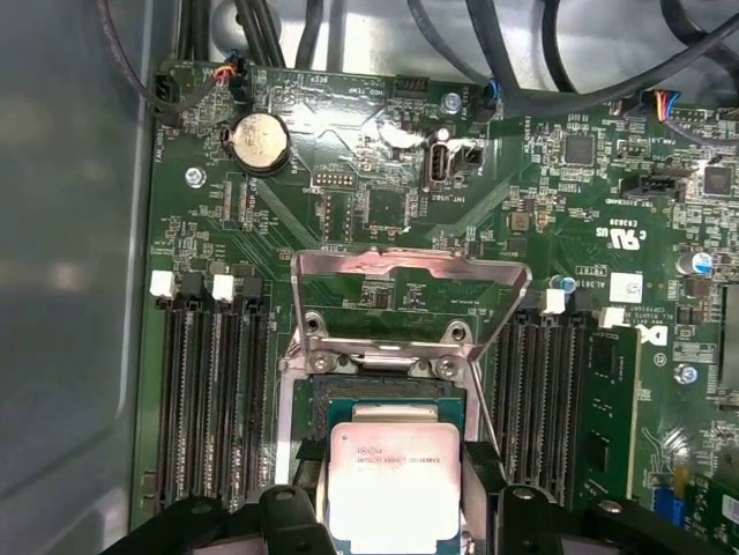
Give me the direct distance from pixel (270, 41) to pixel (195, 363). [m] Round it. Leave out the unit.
0.13
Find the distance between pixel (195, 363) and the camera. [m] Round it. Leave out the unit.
0.17
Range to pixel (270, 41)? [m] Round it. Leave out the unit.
0.18
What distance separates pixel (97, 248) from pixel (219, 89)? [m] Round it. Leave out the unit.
0.07
